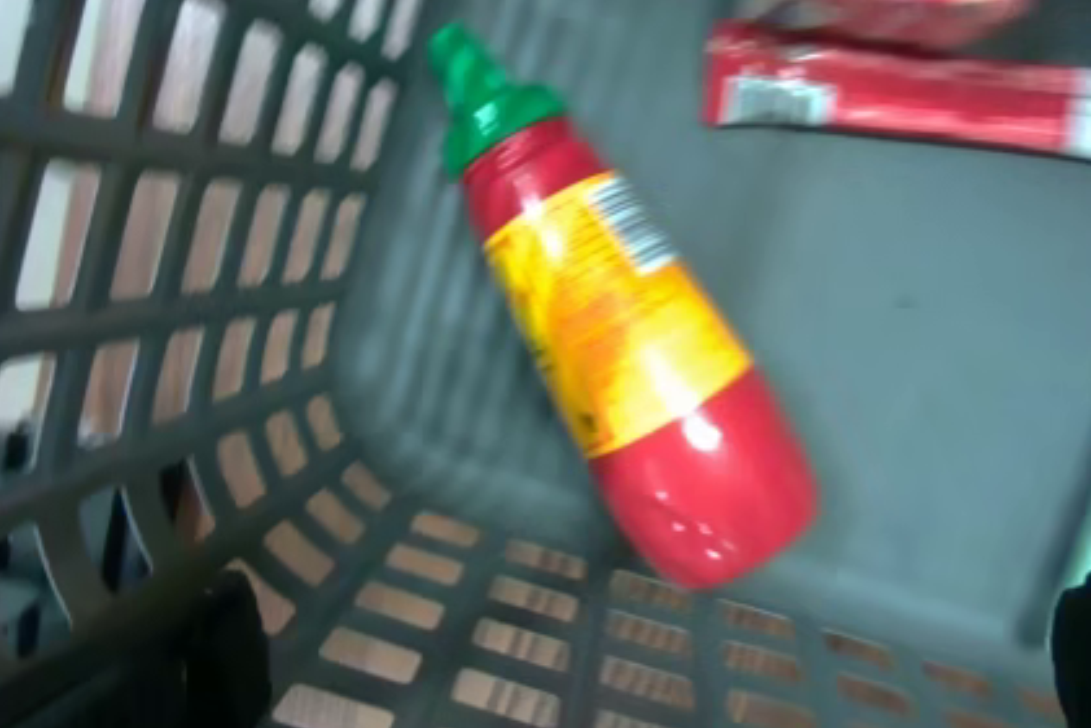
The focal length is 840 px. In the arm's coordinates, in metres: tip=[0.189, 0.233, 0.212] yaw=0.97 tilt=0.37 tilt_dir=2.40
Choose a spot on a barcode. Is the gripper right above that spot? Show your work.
Barcode: pixel (615, 205)
Where the gripper would land: (642, 398)
Offset right in the image ~ -0.008 m
Offset up in the image ~ 0.053 m
Image right, in the arm's axes = (cos(yaw), sin(yaw)) = (cos(0.97), sin(0.97)) = (0.565, 0.825)
Image up, in the arm's axes = (-sin(yaw), cos(yaw)) = (-0.825, 0.565)
Move = offset right * image right + offset up * image up = -0.008 * (0.565, 0.825) + 0.053 * (-0.825, 0.565) = (-0.048, 0.023) m
Target = tip + move = (0.189, 0.233) + (-0.048, 0.023) = (0.141, 0.256) m
Distance to move = sqrt((-0.048)**2 + 0.023**2) = 0.053 m
Lined up (within 0.02 m)? 0.053 >= 0.02, so no
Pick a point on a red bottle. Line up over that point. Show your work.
Red bottle: pixel (680, 431)
Where the gripper would land: (642, 398)
Offset right in the image ~ 0.010 m
Offset up in the image ~ -0.009 m
Image right, in the arm's axes = (cos(yaw), sin(yaw)) = (cos(0.97), sin(0.97)) = (0.565, 0.825)
Image up, in the arm's axes = (-sin(yaw), cos(yaw)) = (-0.825, 0.565)
Move = offset right * image right + offset up * image up = 0.010 * (0.565, 0.825) + (-0.009) * (-0.825, 0.565) = (0.013, 0.003) m
Target = tip + move = (0.189, 0.233) + (0.013, 0.003) = (0.202, 0.236) m
Distance to move = sqrt(0.013**2 + 0.003**2) = 0.013 m
Already lined up (within 0.02 m)? 0.013 < 0.02, so yes
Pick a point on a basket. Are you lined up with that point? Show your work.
Basket: pixel (231, 187)
Where the gripper would land: (642, 398)
Offset right in the image ~ -0.096 m
Offset up in the image ~ 0.054 m
Image right, in the arm's axes = (cos(yaw), sin(yaw)) = (cos(0.97), sin(0.97)) = (0.565, 0.825)
Image up, in the arm's axes = (-sin(yaw), cos(yaw)) = (-0.825, 0.565)
Move = offset right * image right + offset up * image up = -0.096 * (0.565, 0.825) + 0.054 * (-0.825, 0.565) = (-0.099, -0.049) m
Target = tip + move = (0.189, 0.233) + (-0.099, -0.049) = (0.090, 0.184) m
Distance to move = sqrt((-0.099)**2 + (-0.049)**2) = 0.110 m
Lined up (within 0.02 m)? 0.110 >= 0.02, so no
